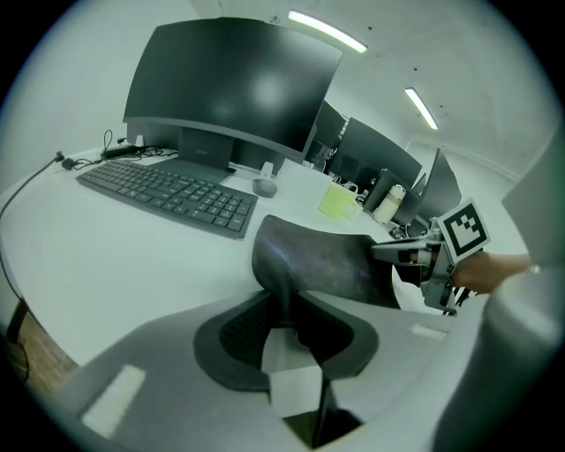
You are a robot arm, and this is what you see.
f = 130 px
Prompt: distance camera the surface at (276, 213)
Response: 27.7 cm.

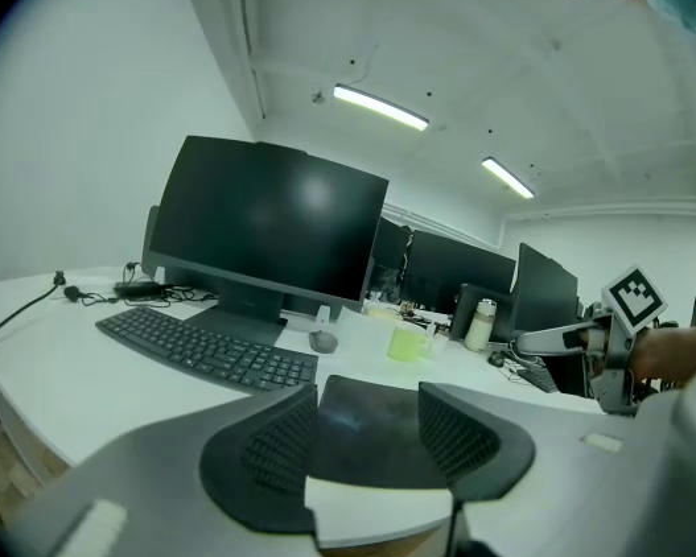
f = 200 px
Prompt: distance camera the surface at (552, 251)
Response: 248.2 cm.

